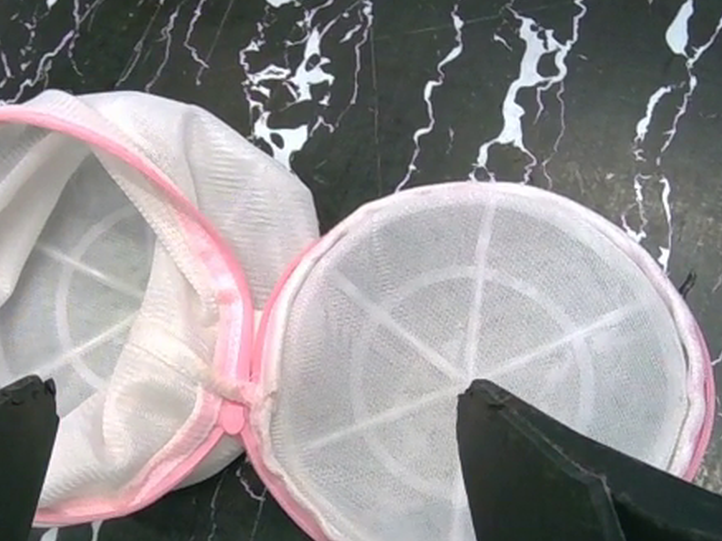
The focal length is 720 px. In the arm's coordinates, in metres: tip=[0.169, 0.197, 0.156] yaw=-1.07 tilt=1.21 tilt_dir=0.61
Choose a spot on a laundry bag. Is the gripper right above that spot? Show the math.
Laundry bag: pixel (99, 257)
Going straight down, the gripper lands at: (363, 462)
Gap right in the picture ≈ -0.118 m
Gap up in the picture ≈ 0.097 m
Picture right, in the arm's axes = (cos(yaw), sin(yaw)) = (cos(-1.07), sin(-1.07)) = (0.480, -0.877)
Picture up, in the arm's axes = (-sin(yaw), cos(yaw)) = (0.877, 0.480)
Move = gap right · picture right + gap up · picture up = -0.118 · (0.480, -0.877) + 0.097 · (0.877, 0.480) = (0.028, 0.150) m
Target = tip + move = (0.169, 0.197) + (0.028, 0.150) = (0.197, 0.347) m
Distance to move = √(0.028² + 0.150²) = 0.153 m
Lined up (within 0.02 m)? 0.153 ≥ 0.02, so no
